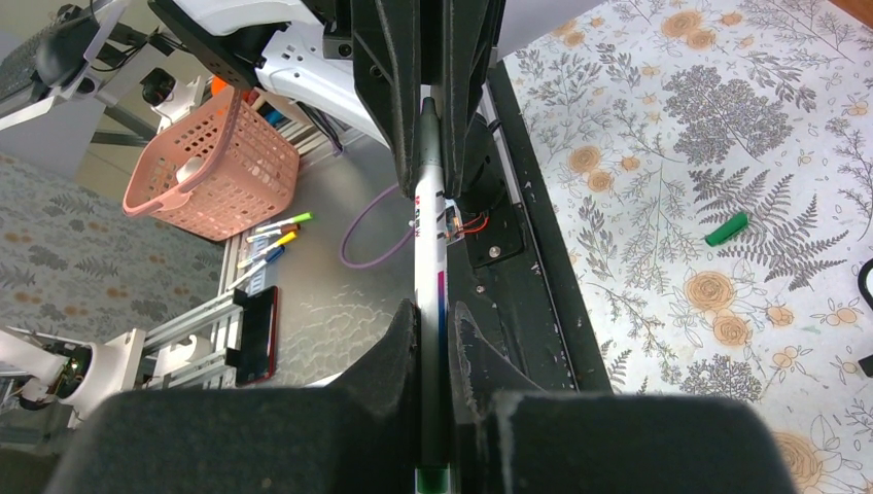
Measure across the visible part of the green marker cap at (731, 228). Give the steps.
Physical size ≈ 4.3 cm
Endpoints: (709, 244), (748, 216)
Apparent size = √((748 - 709)² + (244 - 216)²) = 48 px
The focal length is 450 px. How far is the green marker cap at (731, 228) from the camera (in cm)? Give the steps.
Distance from the camera = focal length × physical size / apparent size = 450 × 4.3 / 48 = 40.3 cm
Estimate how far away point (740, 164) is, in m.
0.455
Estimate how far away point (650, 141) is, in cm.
51.8
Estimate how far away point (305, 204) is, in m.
0.807
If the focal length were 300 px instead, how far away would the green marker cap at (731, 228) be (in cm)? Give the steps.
Distance from the camera = focal length × physical size / apparent size = 300 × 4.3 / 48 = 26.9 cm
